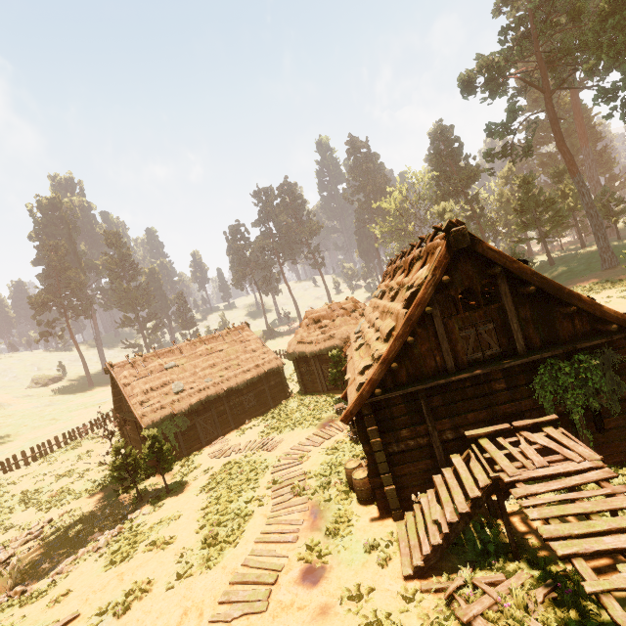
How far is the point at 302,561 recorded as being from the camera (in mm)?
8953

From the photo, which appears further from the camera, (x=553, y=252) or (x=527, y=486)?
(x=553, y=252)

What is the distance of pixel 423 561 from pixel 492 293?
10.6m

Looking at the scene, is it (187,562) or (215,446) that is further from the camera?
(215,446)

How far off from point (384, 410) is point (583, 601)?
524 centimetres

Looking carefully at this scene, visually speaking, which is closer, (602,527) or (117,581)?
(602,527)

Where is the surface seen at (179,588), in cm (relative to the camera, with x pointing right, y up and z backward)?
(-400, -824, -937)

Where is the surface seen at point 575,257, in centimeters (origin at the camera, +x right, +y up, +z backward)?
(2960, 623, -3528)

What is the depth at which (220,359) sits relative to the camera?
27.3 m

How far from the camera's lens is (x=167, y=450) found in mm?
16906

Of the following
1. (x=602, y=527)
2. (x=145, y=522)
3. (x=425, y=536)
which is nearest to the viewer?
(x=602, y=527)

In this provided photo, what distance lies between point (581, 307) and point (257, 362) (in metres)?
23.6

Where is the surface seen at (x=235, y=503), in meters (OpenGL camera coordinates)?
(-3.21, -7.86, -12.93)

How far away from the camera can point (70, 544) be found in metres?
16.8

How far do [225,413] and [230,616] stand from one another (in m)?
17.9

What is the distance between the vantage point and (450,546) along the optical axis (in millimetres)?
7930

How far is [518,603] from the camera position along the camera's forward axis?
580cm

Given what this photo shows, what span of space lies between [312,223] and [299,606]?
7268 cm

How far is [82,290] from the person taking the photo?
65.6m

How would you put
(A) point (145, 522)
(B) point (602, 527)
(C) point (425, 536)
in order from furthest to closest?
(A) point (145, 522), (C) point (425, 536), (B) point (602, 527)

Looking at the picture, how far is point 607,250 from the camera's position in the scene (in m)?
28.7

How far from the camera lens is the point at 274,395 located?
93.1 feet

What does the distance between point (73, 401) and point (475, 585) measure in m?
64.1
